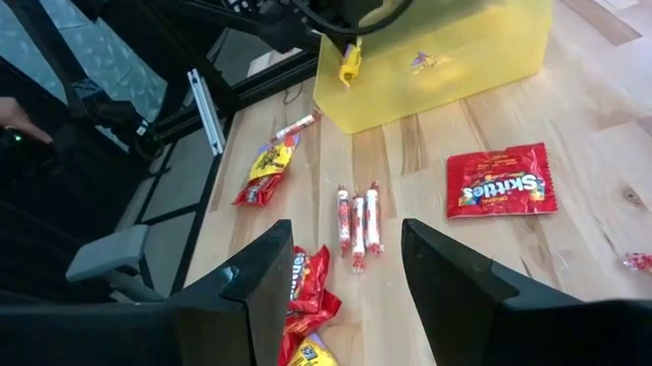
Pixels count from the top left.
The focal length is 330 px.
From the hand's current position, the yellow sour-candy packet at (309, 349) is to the left.
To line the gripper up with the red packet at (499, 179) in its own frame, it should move 0.142 meters right and 0.044 meters down.
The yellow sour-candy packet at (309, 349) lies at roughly 0.271 meters from the camera.
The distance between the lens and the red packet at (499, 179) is 0.289 meters.
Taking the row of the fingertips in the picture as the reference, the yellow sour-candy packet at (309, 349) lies below it.
